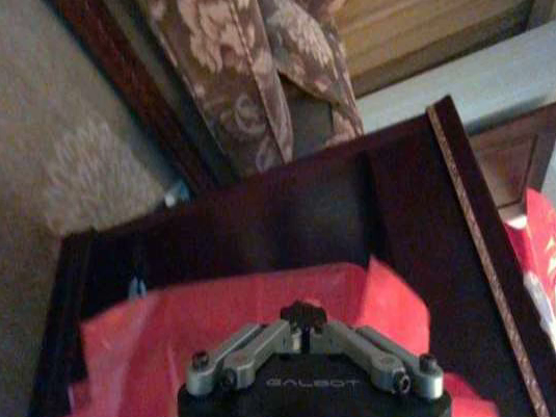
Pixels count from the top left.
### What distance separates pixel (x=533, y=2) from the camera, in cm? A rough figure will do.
282

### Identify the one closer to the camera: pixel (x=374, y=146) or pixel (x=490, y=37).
pixel (x=374, y=146)

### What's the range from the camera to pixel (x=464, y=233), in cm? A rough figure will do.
54

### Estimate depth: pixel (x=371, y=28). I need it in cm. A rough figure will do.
287

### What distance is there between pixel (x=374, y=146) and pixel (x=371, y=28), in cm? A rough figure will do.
256

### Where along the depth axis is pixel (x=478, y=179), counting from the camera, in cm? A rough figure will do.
55

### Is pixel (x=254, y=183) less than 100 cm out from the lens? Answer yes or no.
yes

